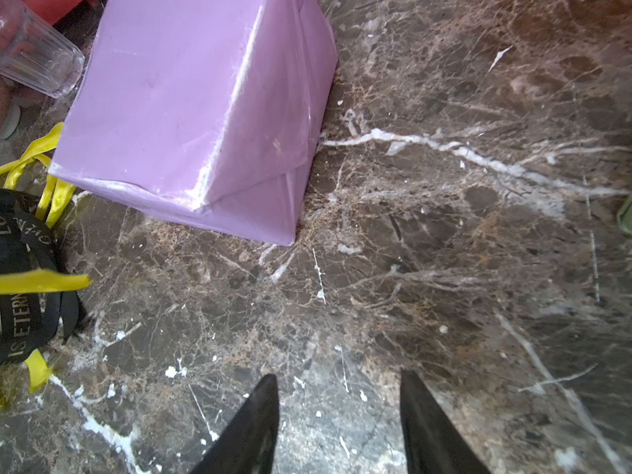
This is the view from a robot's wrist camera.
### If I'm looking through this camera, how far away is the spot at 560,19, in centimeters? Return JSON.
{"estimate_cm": 14.1}

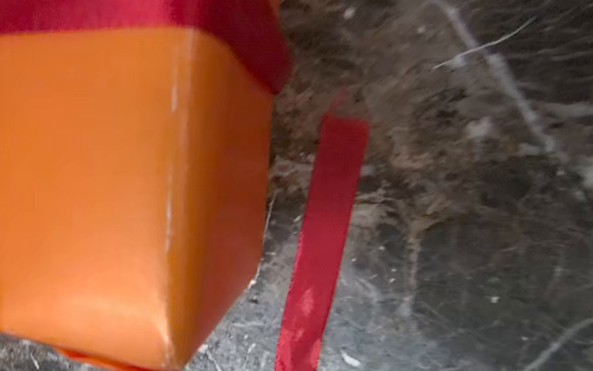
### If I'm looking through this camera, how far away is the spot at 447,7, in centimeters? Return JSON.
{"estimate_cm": 19.9}

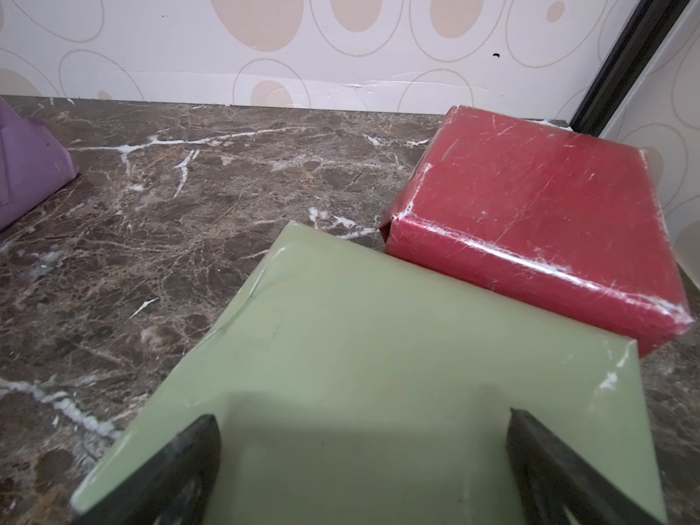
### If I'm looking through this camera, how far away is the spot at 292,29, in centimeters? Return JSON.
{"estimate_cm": 34.9}

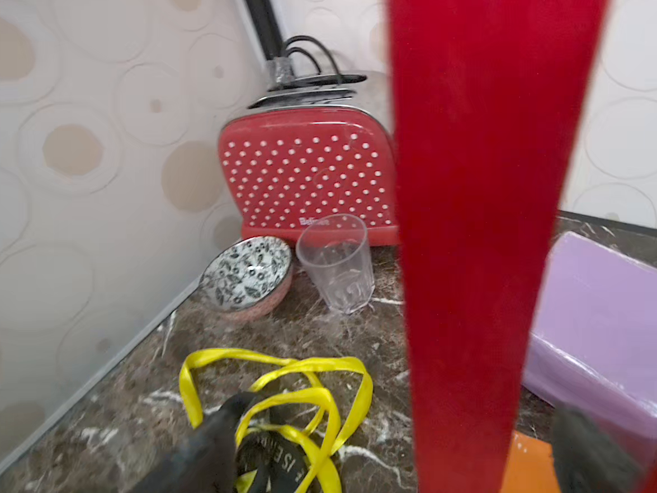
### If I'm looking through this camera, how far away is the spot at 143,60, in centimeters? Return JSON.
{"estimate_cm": 52.5}

